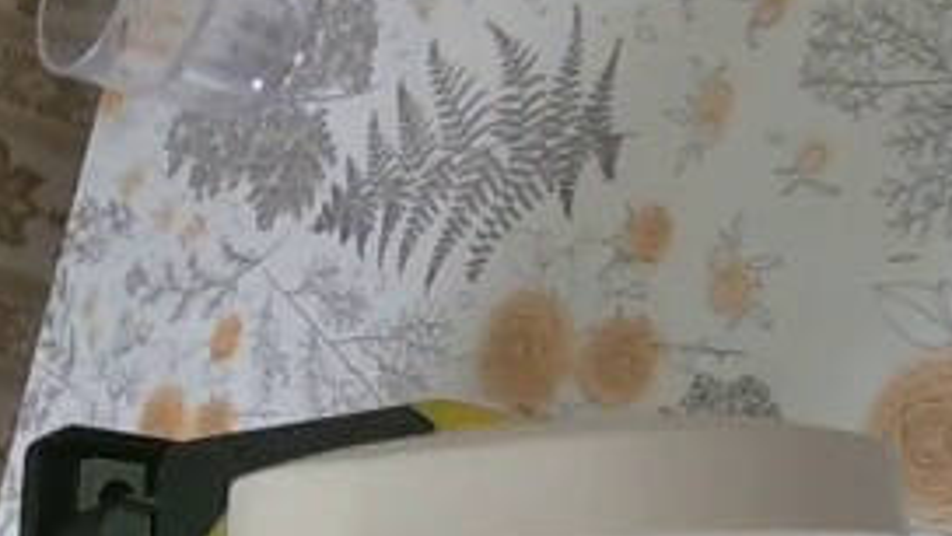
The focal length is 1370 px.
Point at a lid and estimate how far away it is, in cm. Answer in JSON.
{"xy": [460, 502], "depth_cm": 10.3}
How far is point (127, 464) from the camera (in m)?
0.20
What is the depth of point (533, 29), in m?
0.48
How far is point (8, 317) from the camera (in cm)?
79.4
